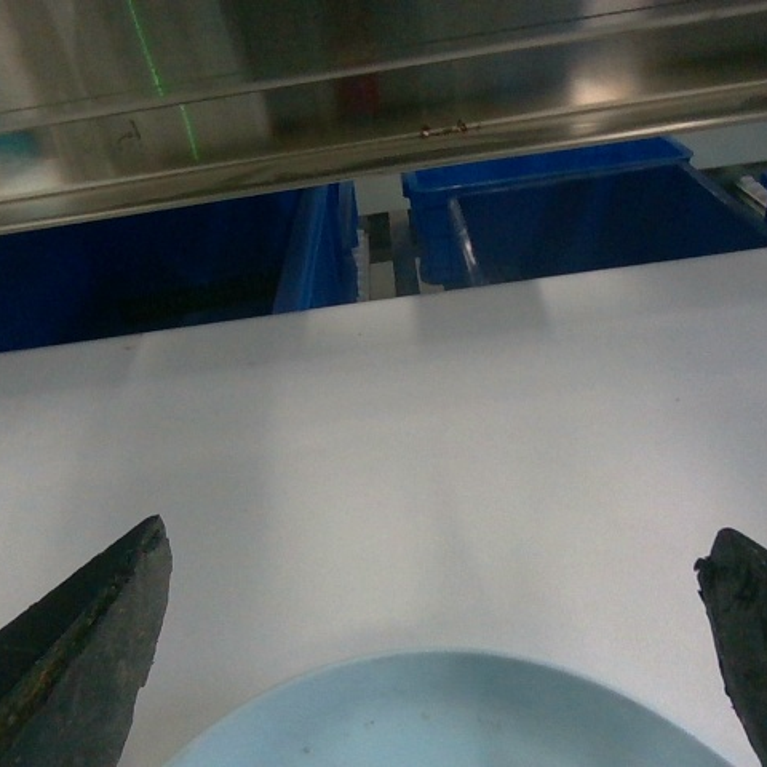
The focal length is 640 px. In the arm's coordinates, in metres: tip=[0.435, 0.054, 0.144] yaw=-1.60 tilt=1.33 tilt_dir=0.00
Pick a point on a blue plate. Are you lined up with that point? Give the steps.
Blue plate: at (446, 710)
Where the gripper would land if lowered straight down: (462, 734)
Gap right in the picture: about -0.003 m
Gap up in the picture: about 0.005 m
Picture right, in the arm's axes = (cos(yaw), sin(yaw)) = (cos(-1.60), sin(-1.60)) = (-0.029, -1.000)
Picture up, in the arm's axes = (-sin(yaw), cos(yaw)) = (1.000, -0.029)
Move = gap right * picture right + gap up * picture up = -0.003 * (-0.029, -1.000) + 0.005 * (1.000, -0.029) = (0.005, 0.003) m
New position = tip + move = (0.435, 0.054) + (0.005, 0.003) = (0.440, 0.057) m
Length of the move = sqrt(0.005^2 + 0.003^2) = 0.006 m
Lined up (within 0.02 m)? 0.006 < 0.02, so yes
